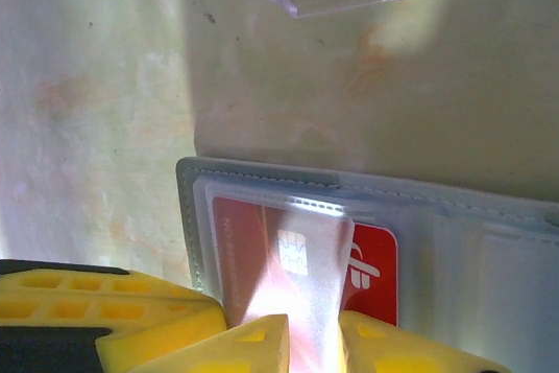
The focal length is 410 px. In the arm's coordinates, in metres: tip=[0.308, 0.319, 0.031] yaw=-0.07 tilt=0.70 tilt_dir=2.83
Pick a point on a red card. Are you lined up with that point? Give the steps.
Red card: at (371, 279)
Going straight down, the gripper lands at: (331, 316)
Offset right in the image ≈ 0.011 m
Offset up in the image ≈ 0.014 m
Image right, in the arm's axes = (cos(yaw), sin(yaw)) = (cos(-0.07), sin(-0.07)) = (0.998, -0.070)
Image up, in the arm's axes = (-sin(yaw), cos(yaw)) = (0.070, 0.998)
Move = offset right × image right + offset up × image up = 0.011 × (0.998, -0.070) + 0.014 × (0.070, 0.998) = (0.012, 0.013) m
Goal = tip + move = (0.308, 0.319) + (0.012, 0.013) = (0.320, 0.332) m
Length of the move = √(0.012² + 0.013²) = 0.018 m
Lined up (within 0.02 m)? 0.018 < 0.02, so yes
